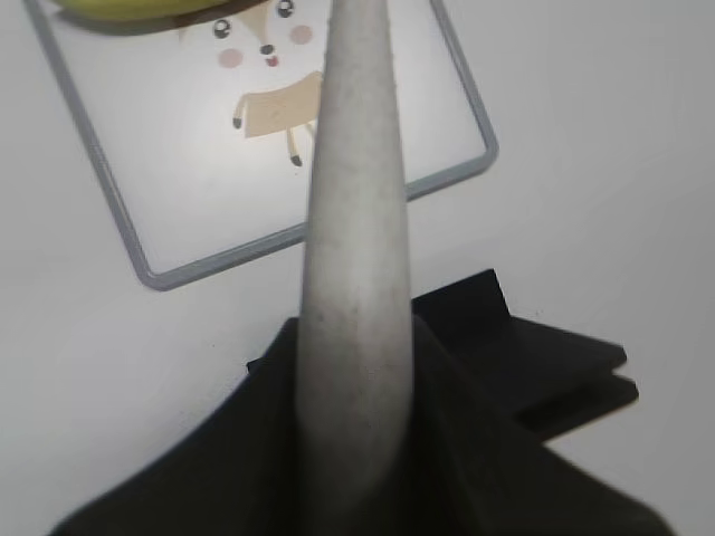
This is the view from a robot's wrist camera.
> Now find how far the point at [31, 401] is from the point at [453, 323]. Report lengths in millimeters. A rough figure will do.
roughly 239 millimetres
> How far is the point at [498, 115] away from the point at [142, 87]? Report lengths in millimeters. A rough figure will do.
roughly 207 millimetres
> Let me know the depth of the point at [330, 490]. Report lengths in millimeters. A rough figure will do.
roughly 88 millimetres
